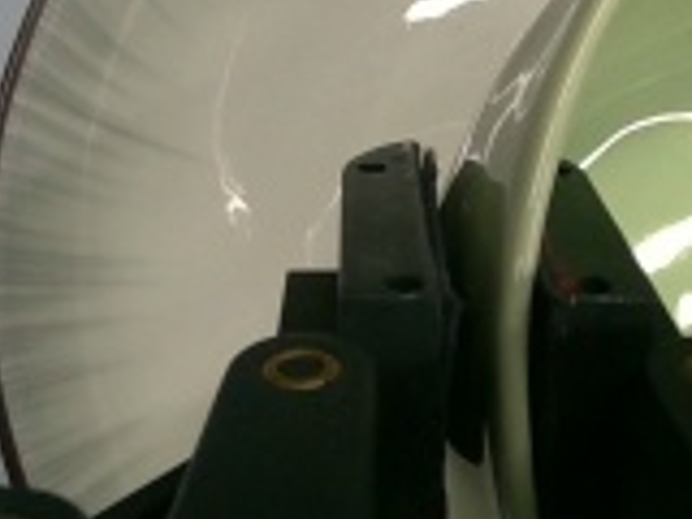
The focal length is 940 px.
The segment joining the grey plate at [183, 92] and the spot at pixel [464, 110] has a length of 0.049 m.
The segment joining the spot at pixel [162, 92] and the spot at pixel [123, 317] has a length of 0.034 m.
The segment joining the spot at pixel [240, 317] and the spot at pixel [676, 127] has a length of 0.073 m.
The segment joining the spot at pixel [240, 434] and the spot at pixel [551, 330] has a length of 0.025 m.
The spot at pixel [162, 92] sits 0.142 m from the camera.
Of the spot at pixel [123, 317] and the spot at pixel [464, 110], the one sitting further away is the spot at pixel [464, 110].
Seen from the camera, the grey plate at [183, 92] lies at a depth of 0.144 m.
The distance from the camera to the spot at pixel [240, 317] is 0.148 m.
